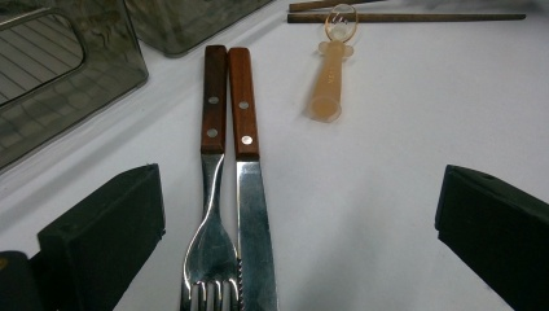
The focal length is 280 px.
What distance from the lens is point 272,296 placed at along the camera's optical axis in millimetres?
116

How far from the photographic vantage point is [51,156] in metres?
0.15

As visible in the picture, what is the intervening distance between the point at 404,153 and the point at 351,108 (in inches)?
1.81

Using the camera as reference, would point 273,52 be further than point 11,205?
Yes

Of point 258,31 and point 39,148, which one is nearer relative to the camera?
point 39,148

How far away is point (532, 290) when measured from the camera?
61 mm

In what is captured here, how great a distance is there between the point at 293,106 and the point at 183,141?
7.4 cm

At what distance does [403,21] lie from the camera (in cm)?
27.0

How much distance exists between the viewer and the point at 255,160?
154 mm

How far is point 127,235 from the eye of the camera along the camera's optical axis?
66 millimetres

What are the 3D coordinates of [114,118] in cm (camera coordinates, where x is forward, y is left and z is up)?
(17.1, 9.8, 2.3)

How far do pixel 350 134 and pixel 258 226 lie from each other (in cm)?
8.4

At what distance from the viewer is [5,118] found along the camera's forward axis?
13.3cm

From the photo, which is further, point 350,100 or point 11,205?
point 350,100

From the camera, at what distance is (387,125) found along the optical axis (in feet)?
0.60

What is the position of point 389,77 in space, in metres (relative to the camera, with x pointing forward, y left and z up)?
(0.215, -0.088, 0.060)

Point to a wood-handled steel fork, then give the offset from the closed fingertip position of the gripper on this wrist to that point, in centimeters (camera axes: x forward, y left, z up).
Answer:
(212, 195), offset (2.7, 4.0, -1.2)

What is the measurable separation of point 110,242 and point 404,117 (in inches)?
7.27
